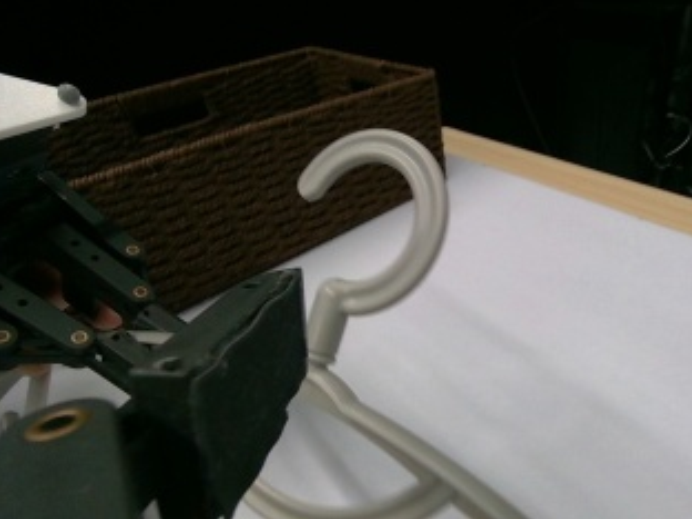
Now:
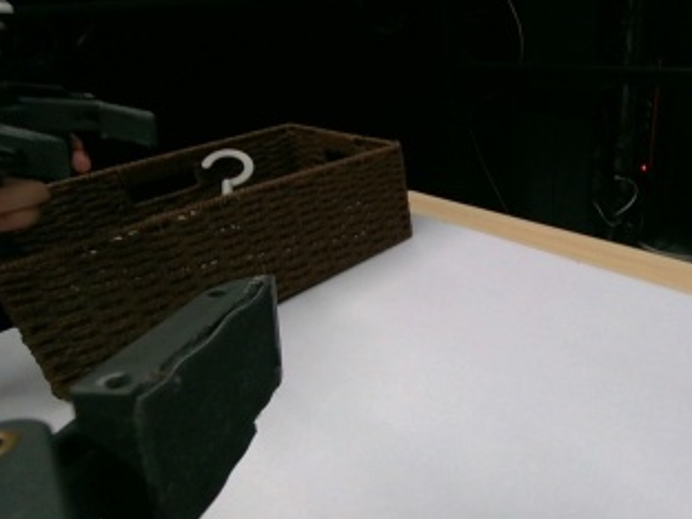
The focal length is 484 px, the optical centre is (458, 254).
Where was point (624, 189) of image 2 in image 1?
[676, 128]
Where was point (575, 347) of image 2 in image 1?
[639, 328]
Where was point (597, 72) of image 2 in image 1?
out of view
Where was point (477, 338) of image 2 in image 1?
[521, 310]
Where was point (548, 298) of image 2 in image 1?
[606, 264]
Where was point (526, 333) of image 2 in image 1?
[579, 308]
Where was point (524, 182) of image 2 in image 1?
[567, 119]
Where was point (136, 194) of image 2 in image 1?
[142, 126]
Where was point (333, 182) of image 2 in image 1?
[356, 118]
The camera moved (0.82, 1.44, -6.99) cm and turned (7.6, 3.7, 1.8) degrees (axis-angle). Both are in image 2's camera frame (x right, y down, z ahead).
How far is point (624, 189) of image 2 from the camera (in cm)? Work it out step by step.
Match in image 1: (676, 128)
Lens distortion: small
With the camera's turn undone = (676, 128) rotated by (-7.6, -3.7, -1.8) degrees = (632, 191)
Parallax in x = 632 − 624 = 8 px, too small to triangulate
Depth ≈ 179.7 cm
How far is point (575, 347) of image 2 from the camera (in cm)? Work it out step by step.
Match in image 1: (639, 328)
Lens distortion: small
With the camera's turn undone = (639, 328) rotated by (-7.6, -3.7, -1.8) degrees = (612, 388)
Parallax in y = 388 − 347 = 41 px
Pixels from centre = 388 − 254 = 134 px
Depth = (focal length × move down − pixels from centre × move ahead) ÷ parallax = (484 × 1.44 − 134 × (-6.99)) ÷ 41 = (696.96 − (-936.66)) ÷ 41 = 1633.62 ÷ 41 = 39.8 cm
